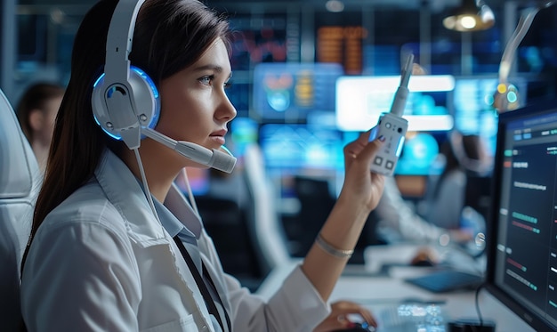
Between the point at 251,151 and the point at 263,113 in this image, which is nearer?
the point at 251,151

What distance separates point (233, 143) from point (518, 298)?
4.53m

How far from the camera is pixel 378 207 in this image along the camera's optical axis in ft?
9.82

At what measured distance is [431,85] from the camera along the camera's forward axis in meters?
5.23

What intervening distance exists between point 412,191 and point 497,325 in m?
4.33

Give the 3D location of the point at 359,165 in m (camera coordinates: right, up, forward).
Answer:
(0.18, 0.00, 1.14)

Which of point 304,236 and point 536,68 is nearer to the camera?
point 304,236

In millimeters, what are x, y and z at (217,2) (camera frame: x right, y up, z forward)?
(-639, 1716, 5305)

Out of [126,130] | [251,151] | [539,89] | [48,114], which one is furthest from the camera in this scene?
[539,89]

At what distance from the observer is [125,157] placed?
0.87 meters

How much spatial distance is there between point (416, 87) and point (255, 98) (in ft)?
5.68

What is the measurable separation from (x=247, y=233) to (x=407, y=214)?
96 cm

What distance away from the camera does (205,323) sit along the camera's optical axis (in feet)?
2.62

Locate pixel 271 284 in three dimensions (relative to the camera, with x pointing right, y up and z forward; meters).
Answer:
(-0.02, -0.39, 1.69)

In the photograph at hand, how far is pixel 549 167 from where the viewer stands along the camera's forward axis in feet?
2.79

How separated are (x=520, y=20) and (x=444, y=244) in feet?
4.56

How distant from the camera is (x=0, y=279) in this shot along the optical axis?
779mm

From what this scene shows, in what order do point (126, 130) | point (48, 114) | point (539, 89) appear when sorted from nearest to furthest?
1. point (126, 130)
2. point (48, 114)
3. point (539, 89)

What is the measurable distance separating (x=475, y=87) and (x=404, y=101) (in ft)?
15.0

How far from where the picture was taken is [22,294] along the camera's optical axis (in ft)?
2.31

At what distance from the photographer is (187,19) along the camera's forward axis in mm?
846

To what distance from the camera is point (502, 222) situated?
1119 millimetres

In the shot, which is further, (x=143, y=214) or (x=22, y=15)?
(x=22, y=15)
